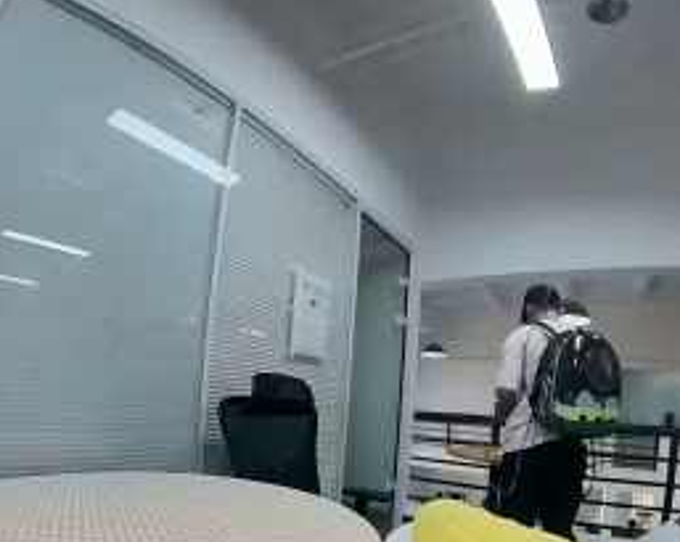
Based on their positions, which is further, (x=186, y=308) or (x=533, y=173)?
(x=533, y=173)

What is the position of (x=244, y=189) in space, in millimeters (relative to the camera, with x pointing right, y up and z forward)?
(-413, 372, 1806)

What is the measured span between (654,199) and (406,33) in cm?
200.4

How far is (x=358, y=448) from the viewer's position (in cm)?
254.5

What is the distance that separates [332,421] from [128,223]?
4.936ft

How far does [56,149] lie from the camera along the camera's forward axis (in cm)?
111.0

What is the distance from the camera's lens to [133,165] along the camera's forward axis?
1.34m

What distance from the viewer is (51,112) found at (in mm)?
1106

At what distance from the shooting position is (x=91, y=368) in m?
1.10

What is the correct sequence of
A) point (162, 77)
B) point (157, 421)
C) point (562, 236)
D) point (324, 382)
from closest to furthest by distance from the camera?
point (157, 421)
point (162, 77)
point (324, 382)
point (562, 236)

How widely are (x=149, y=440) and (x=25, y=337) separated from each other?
54.7cm

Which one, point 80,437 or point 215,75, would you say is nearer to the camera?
point 80,437

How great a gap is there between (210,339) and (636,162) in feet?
10.25

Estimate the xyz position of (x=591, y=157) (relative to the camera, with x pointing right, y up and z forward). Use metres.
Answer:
(1.866, 0.947, 2.892)

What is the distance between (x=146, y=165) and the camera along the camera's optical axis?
1.39 metres

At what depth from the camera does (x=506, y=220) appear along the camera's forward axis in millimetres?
3132

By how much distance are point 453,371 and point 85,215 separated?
11.169ft

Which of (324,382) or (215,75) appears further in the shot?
(324,382)

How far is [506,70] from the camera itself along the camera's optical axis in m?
2.65

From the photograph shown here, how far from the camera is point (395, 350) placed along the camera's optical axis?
122.87 inches

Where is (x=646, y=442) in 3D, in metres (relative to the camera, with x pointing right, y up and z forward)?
(2.151, -1.028, 2.218)

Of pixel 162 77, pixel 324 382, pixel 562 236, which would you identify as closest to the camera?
pixel 162 77

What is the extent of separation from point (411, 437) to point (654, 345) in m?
2.25
